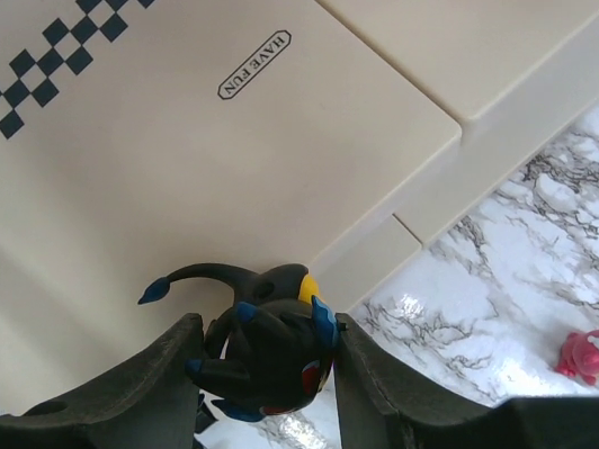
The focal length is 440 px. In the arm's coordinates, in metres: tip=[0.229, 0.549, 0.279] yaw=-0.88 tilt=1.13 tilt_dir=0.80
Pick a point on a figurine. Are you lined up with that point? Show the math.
Figurine: at (596, 356)
Spot straight below the gripper: (267, 324)
Offset right in the picture ≈ 0.181 m
Offset up in the picture ≈ -0.007 m
Picture right, in the arm's axes = (cos(yaw), sin(yaw)) = (cos(-0.88), sin(-0.88)) = (0.637, -0.771)
Picture up, in the arm's axes = (-sin(yaw), cos(yaw)) = (0.771, 0.637)
Move = offset right × picture right + offset up × picture up = 0.181 × (0.637, -0.771) + (-0.007) × (0.771, 0.637) = (0.110, -0.144) m
New position = tip + move = (0.229, 0.549) + (0.110, -0.144) = (0.339, 0.405) m
Distance to move = √(0.110² + (-0.144)²) = 0.181 m
Lined up (within 0.02 m)? 0.181 ≥ 0.02, so no
